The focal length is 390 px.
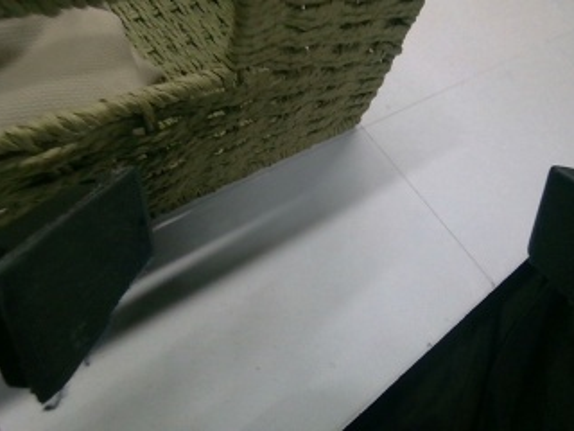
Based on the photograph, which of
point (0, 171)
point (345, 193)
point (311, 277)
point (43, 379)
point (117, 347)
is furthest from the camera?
point (345, 193)

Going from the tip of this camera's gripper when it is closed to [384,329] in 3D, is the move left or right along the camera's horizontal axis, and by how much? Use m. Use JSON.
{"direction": "right", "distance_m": 0.030}

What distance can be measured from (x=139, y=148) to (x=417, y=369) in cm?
13.4

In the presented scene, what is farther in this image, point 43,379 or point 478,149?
point 478,149

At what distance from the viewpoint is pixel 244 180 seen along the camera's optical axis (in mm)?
182

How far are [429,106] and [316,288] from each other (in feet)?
0.463

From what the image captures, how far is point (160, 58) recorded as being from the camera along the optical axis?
20.3 cm

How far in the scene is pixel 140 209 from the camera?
0.279ft

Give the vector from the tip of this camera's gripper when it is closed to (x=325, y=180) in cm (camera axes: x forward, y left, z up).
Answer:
(8.5, -0.7, 1.3)

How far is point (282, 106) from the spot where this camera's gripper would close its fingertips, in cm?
5.8

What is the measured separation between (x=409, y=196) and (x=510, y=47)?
0.182m

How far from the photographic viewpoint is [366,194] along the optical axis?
193mm

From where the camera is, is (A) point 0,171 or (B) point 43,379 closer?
(B) point 43,379

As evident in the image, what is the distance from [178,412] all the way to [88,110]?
3.93 inches

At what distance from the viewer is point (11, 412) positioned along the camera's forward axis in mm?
122

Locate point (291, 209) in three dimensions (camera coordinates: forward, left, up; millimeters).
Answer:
(180, -2, 3)

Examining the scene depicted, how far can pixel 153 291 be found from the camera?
0.497 feet

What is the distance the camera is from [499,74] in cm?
26.6

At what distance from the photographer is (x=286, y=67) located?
0.429 feet

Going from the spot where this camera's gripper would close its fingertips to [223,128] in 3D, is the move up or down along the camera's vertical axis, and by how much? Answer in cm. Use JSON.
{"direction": "up", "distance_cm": 2.6}

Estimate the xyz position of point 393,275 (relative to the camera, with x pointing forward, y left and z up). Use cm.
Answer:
(17.5, -4.9, -2.7)

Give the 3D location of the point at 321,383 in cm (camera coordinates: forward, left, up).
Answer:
(14.7, -1.3, -6.4)

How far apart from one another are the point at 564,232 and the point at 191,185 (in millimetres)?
127

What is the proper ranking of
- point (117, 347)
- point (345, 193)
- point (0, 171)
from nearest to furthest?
point (0, 171) < point (117, 347) < point (345, 193)

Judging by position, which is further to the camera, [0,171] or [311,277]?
[311,277]

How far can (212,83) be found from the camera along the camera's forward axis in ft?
0.386

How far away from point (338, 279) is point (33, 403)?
115 millimetres
